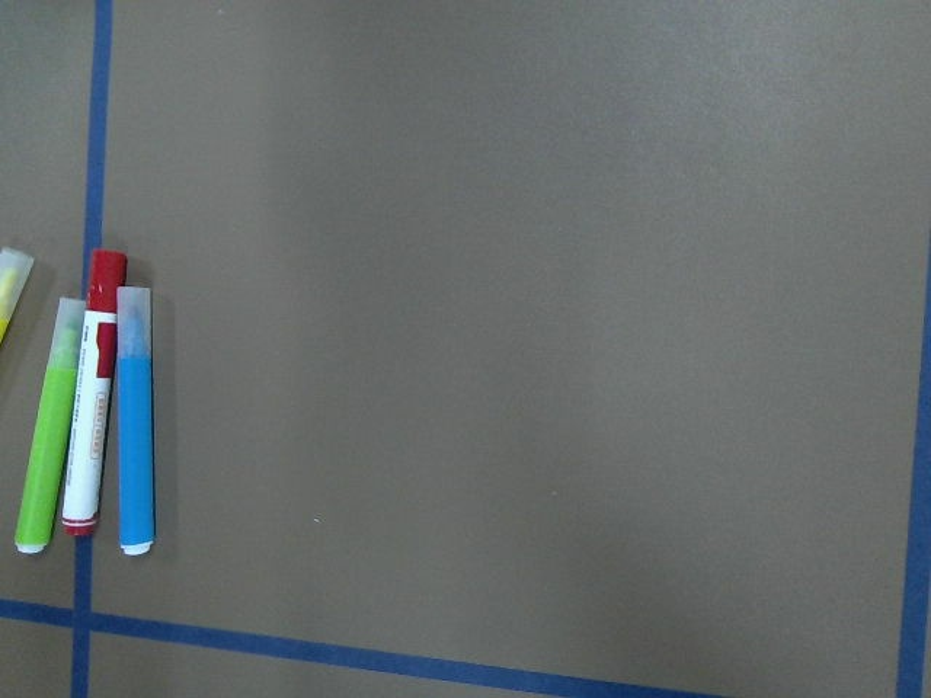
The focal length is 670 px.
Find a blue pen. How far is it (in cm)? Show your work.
Location: (134, 301)
Endpoints: (133, 287), (137, 554)
Span in pixels = sqrt((137 - 133)^2 + (554 - 287)^2) = 267 px
Physical span ≈ 13.3 cm
Distance from the camera = focal length * physical span / span in pixels = 670 * 13.3 / 267 = 33.4 cm
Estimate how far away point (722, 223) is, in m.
0.296
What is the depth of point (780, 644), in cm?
29.3
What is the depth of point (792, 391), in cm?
29.2
